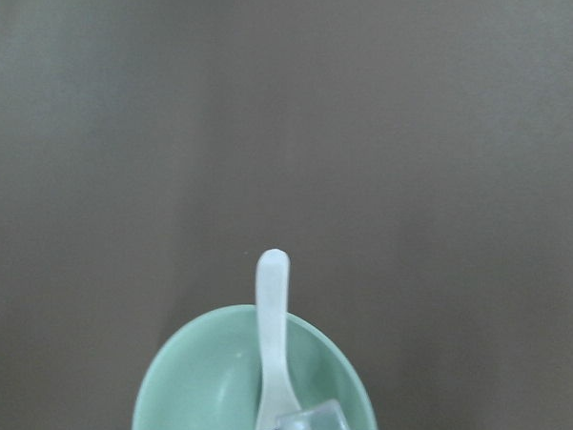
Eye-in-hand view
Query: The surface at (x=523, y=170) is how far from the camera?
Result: The camera is 271 millimetres from the surface at (x=523, y=170).
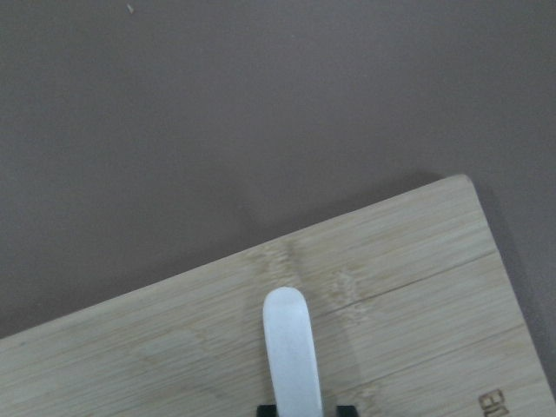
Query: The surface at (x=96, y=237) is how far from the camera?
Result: The camera is 174 millimetres from the surface at (x=96, y=237).
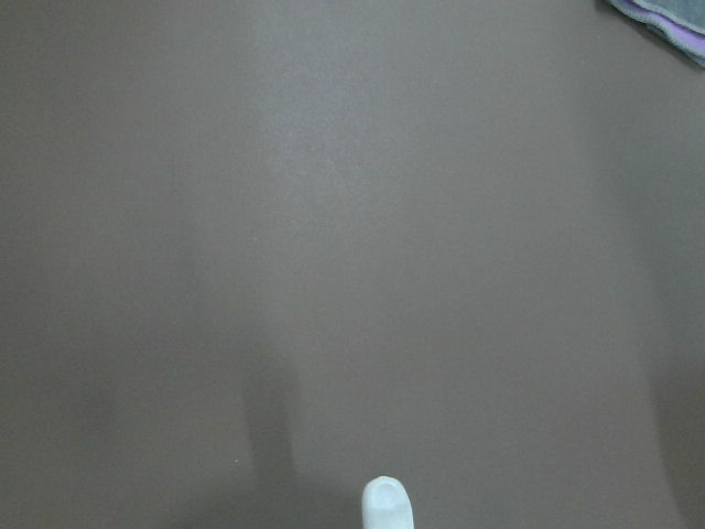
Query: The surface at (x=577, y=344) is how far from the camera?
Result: The camera is 295 millimetres from the surface at (x=577, y=344).
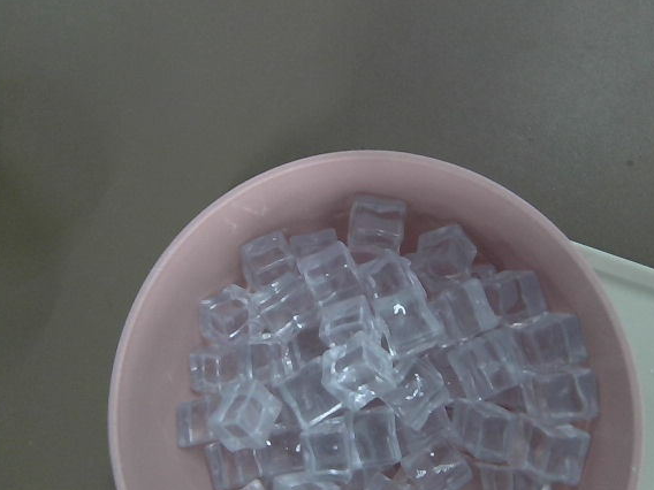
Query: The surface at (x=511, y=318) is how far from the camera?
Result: The camera is 229 millimetres from the surface at (x=511, y=318).
